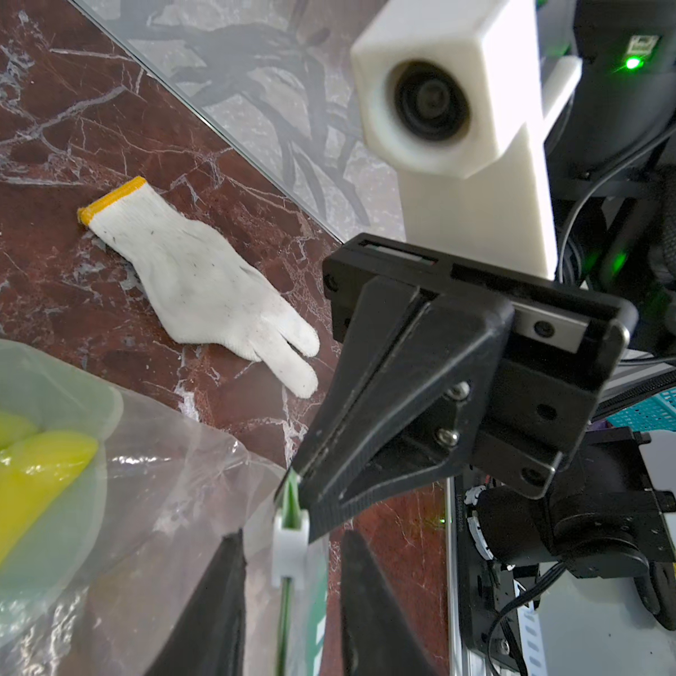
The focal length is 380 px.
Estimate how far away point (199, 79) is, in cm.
46.8
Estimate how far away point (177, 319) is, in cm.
26.7
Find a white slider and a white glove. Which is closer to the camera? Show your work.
White slider: at (290, 543), depth ~ 9.4 cm
White glove: at (212, 293), depth ~ 29.1 cm
Depths: 9.4 < 29.1
Answer: white slider
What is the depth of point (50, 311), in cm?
22.8
